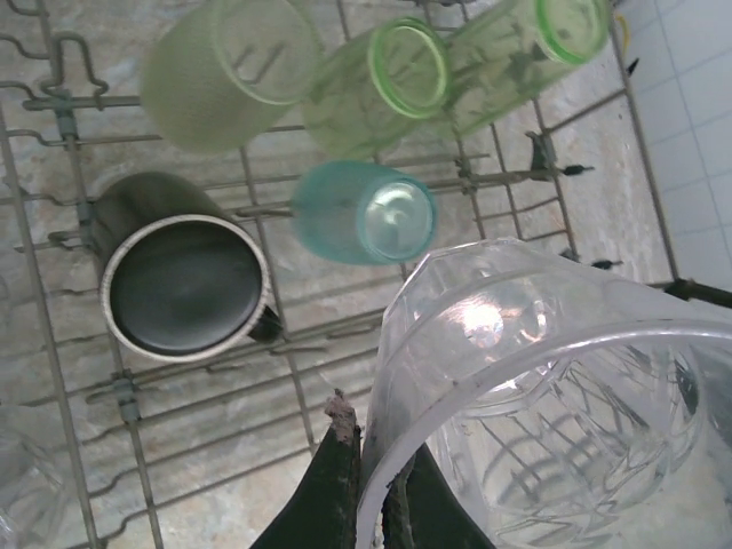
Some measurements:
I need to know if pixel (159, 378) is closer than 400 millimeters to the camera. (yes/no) yes
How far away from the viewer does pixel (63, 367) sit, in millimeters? 292
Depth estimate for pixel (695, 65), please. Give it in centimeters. 58
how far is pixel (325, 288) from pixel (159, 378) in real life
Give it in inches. 6
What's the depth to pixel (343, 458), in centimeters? 7
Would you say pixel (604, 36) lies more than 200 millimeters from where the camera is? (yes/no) yes
